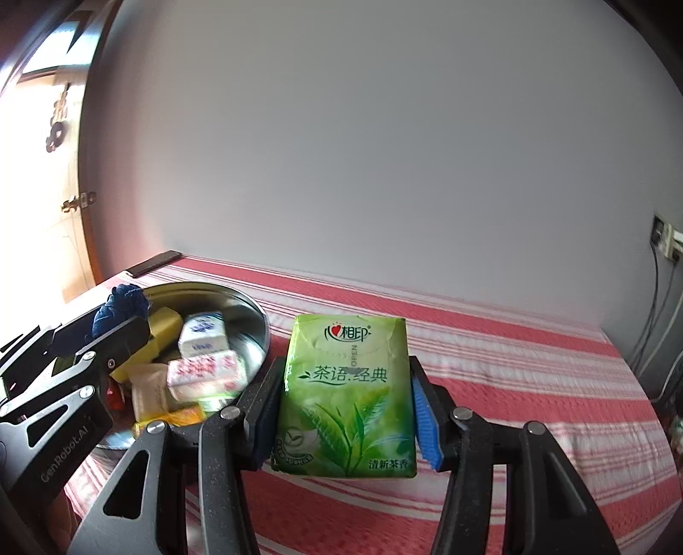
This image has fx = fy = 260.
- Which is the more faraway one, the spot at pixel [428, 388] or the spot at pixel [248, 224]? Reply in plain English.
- I think the spot at pixel [248, 224].
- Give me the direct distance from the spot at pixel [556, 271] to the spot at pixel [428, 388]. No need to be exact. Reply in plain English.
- Estimated: 39 cm.
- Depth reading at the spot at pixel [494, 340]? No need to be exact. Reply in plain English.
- About 31 cm from the camera.
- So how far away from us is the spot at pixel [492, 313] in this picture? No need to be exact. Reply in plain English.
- Roughly 37 cm.
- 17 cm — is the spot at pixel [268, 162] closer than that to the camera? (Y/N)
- N.
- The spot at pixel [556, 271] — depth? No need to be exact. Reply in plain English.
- Maybe 32 cm.
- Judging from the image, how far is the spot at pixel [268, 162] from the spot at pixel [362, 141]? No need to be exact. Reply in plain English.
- About 15 cm, straight-line.
